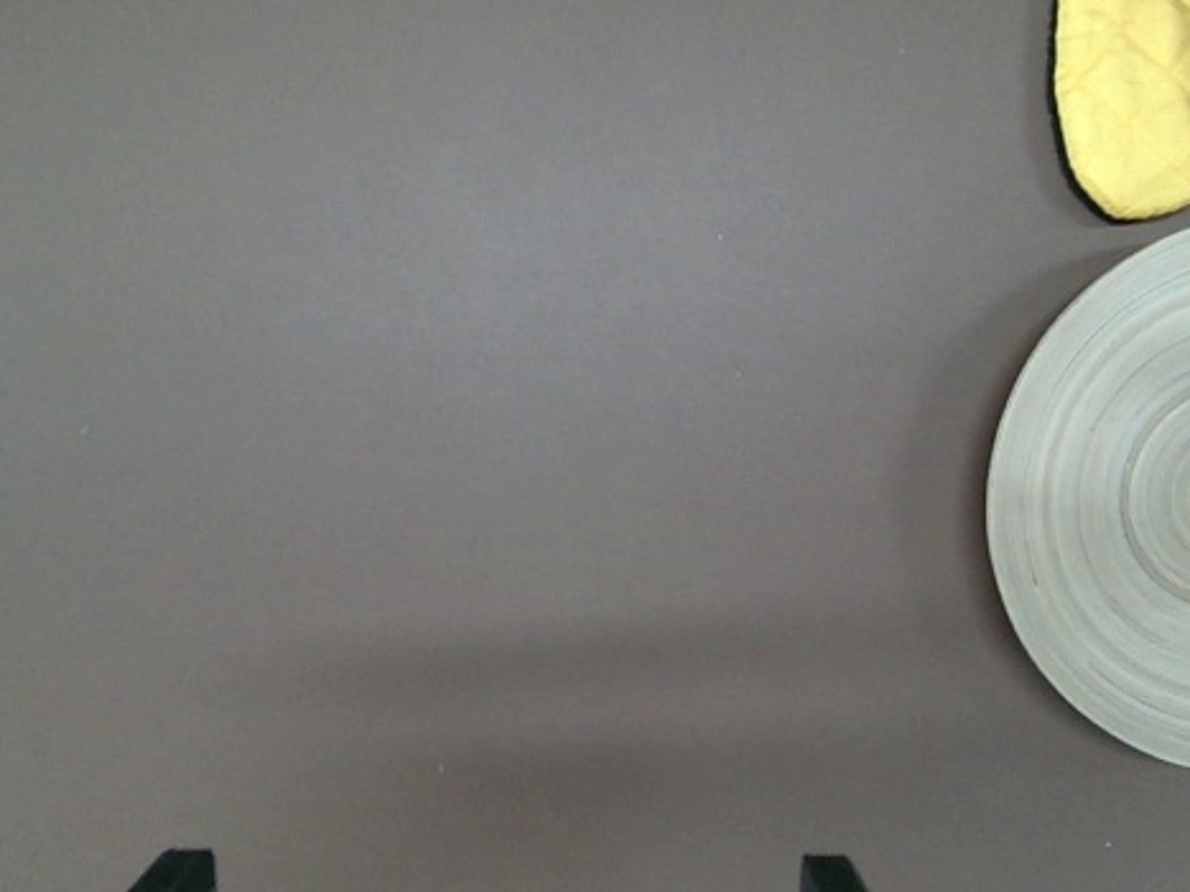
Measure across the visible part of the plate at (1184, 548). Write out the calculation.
Physical span ≈ 28.3 cm
Opposite edges: (1184, 233), (1184, 765)
Apparent span = 765 - 233 = 532 px
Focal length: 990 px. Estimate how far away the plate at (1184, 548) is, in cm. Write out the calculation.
Distance = focal length * physical span / apparent span = 990 * 28.3 / 532 = 52.7 cm
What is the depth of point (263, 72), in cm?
53.6
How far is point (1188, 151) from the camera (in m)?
0.515
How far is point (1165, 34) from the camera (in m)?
0.511
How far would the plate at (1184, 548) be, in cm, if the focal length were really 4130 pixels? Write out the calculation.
Distance = focal length * physical span / apparent span = 4130 * 28.3 / 532 = 219.7 cm
